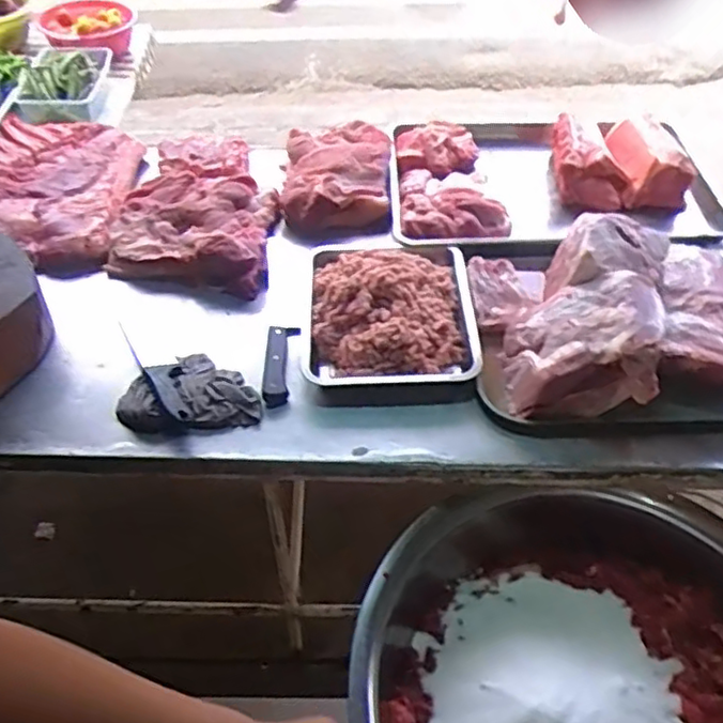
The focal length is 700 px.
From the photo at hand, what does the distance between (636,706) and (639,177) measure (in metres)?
0.863

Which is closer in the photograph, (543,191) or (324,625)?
(543,191)

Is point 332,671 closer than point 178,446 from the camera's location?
No

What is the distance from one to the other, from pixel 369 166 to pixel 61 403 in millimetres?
651

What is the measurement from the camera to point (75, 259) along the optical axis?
1.164 metres

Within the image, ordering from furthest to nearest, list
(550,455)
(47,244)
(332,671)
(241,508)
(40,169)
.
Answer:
(241,508)
(332,671)
(40,169)
(47,244)
(550,455)

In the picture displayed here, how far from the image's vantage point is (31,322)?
3.318ft

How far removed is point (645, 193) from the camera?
1.242 metres

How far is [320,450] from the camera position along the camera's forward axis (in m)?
0.922

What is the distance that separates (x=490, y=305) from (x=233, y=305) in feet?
1.329

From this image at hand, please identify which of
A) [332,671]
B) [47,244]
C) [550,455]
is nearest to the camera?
[550,455]

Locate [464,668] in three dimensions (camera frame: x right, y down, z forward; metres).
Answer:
(0.129, 0.385, 0.876)

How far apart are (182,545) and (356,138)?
1.012 metres

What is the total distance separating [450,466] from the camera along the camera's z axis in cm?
92.0

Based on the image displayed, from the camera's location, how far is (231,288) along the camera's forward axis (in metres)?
1.117

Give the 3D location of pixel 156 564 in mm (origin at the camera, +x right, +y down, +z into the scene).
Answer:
(-485, 480, 1658)

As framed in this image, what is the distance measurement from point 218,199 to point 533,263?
1.759 feet

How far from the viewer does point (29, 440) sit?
3.073 feet

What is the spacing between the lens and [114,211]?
3.969ft

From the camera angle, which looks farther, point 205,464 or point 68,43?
point 68,43

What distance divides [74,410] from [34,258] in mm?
336

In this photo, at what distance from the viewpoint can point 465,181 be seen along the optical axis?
4.173 feet

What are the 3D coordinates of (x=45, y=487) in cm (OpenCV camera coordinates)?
(-73.4, 29.2, 162.4)
